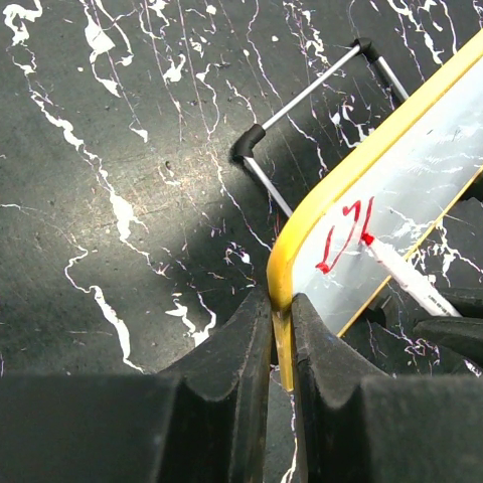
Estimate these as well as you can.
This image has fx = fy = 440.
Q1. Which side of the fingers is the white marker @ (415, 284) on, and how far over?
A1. Right by 5.6 centimetres

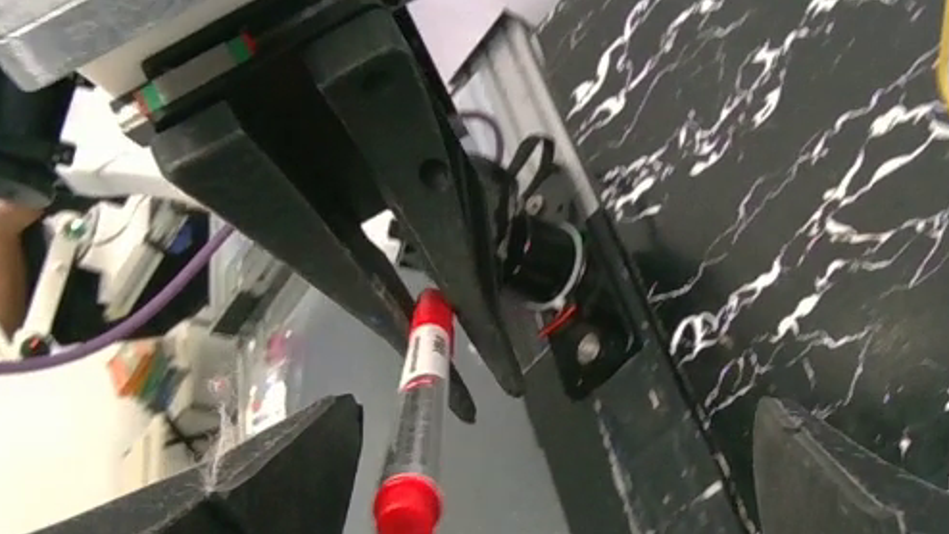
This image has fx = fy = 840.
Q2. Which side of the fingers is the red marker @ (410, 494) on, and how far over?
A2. Left by 2.0 centimetres

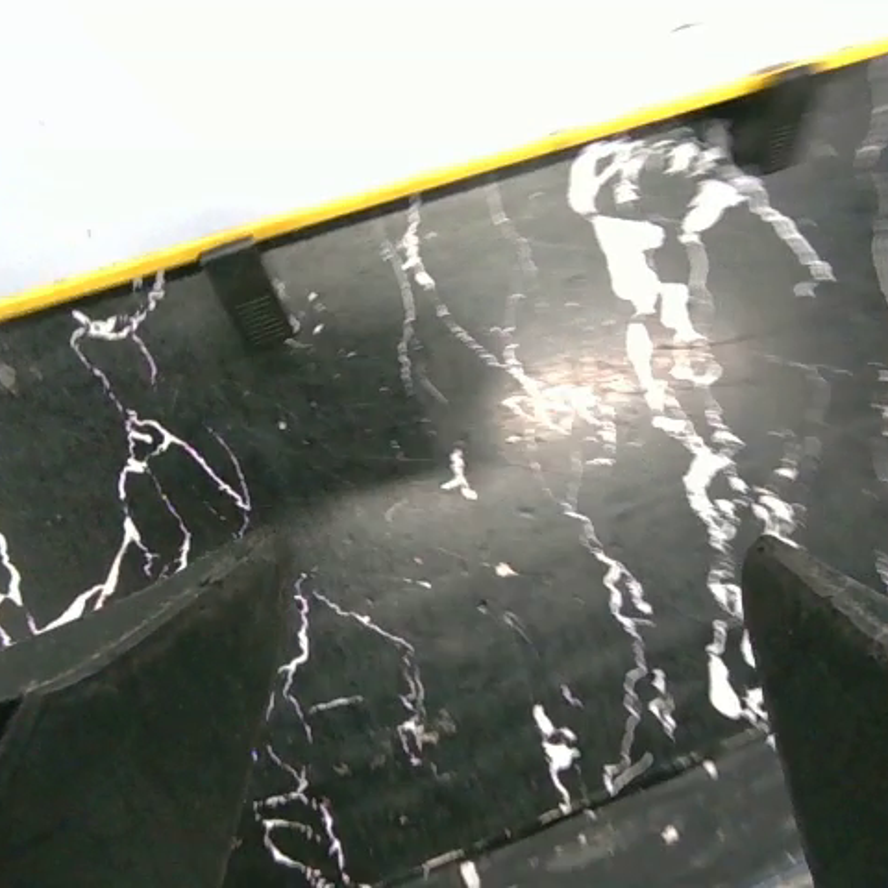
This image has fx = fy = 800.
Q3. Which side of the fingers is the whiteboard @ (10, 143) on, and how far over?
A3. Left by 9.4 centimetres

